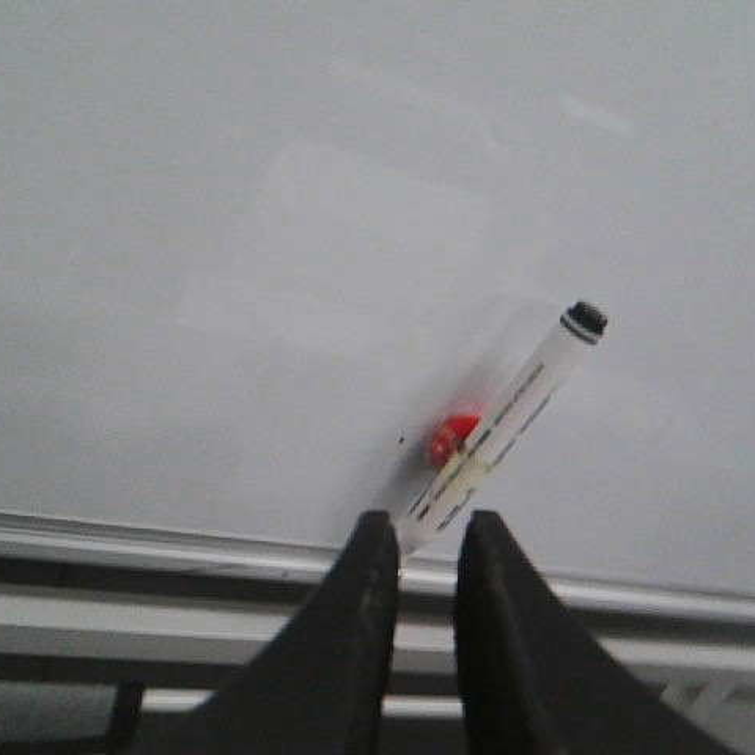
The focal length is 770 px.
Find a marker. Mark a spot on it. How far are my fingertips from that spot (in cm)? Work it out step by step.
Where the fingertips would meet: pixel (431, 566), depth ≈ 11.6 cm
Marker: pixel (578, 331), depth ≈ 25.2 cm
Forward = object depth - fingertip depth = 25.2 - 11.6 = 13.6 cm
Right of the fingertips ≈ 4.7 cm
Down from the fingertips ≈ -3.8 cm
Distance = √(forward² + right² + down²) = √(13.6² + 4.7² + (-3.8)²) = 14.9 cm
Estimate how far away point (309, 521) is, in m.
0.314
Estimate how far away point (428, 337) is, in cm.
27.8
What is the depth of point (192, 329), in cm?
25.7
